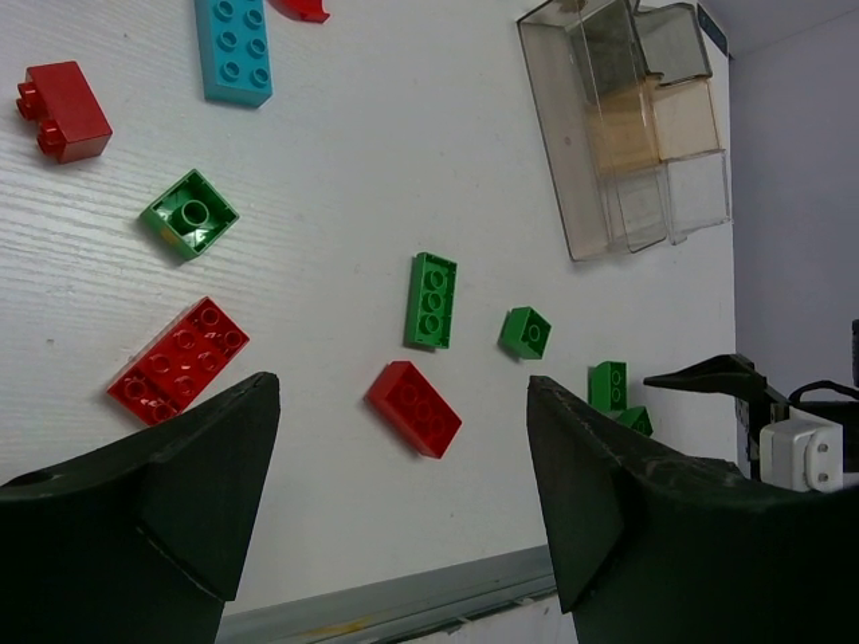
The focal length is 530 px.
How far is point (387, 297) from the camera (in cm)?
35.8
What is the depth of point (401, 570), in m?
0.353
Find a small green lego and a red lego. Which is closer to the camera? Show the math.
Small green lego: at (526, 329), depth ≈ 42.1 cm
Red lego: at (58, 99), depth ≈ 21.7 cm
Comparison: 21.7 < 42.1
Answer: red lego
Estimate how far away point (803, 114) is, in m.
0.772
